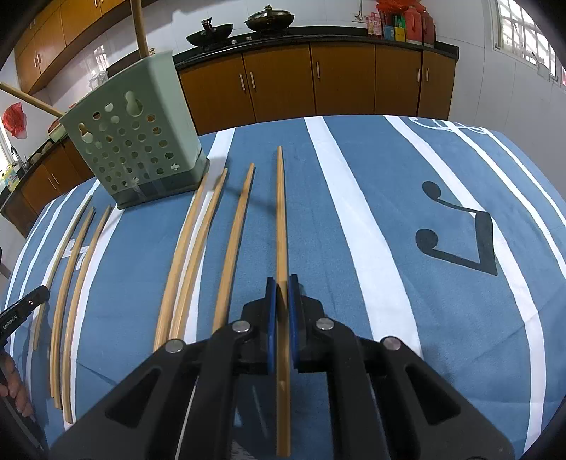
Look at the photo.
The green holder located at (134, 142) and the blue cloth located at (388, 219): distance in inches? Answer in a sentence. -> A string stretched from the green holder located at (134, 142) to the blue cloth located at (388, 219) would measure 9.4 inches.
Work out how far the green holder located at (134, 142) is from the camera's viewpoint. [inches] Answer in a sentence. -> The depth of the green holder located at (134, 142) is 6.3 inches.
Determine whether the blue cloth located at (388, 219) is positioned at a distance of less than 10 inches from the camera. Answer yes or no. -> Yes.
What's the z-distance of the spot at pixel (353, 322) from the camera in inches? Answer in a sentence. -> The spot at pixel (353, 322) appears at a camera distance of 4.5 inches.
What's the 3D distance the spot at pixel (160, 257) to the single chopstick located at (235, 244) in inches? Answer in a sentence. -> Measured point to point, the spot at pixel (160, 257) and the single chopstick located at (235, 244) are 2.8 inches apart.
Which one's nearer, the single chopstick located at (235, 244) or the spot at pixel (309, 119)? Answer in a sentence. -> Of the single chopstick located at (235, 244) and the spot at pixel (309, 119), the shallower in depth is the single chopstick located at (235, 244).
